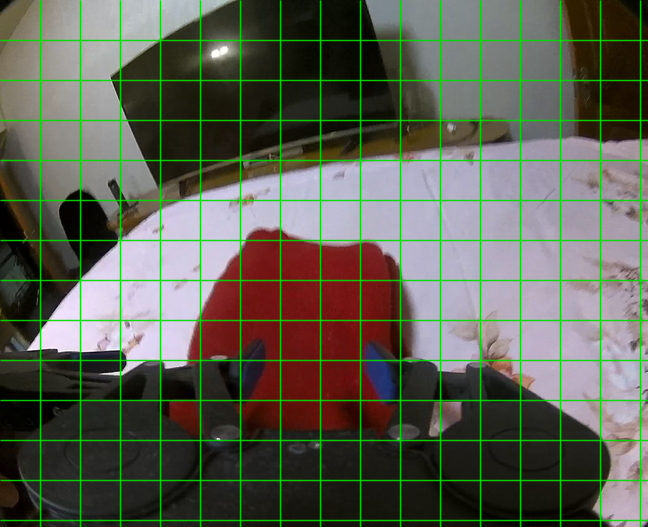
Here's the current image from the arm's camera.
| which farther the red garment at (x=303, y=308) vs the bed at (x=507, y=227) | the bed |
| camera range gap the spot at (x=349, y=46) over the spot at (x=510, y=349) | 60.2 centimeters |
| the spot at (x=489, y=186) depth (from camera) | 47.0 centimeters |
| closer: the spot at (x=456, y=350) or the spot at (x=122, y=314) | the spot at (x=456, y=350) |
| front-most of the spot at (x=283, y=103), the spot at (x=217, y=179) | the spot at (x=283, y=103) |
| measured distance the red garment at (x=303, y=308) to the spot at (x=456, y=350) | 15.0 centimeters |
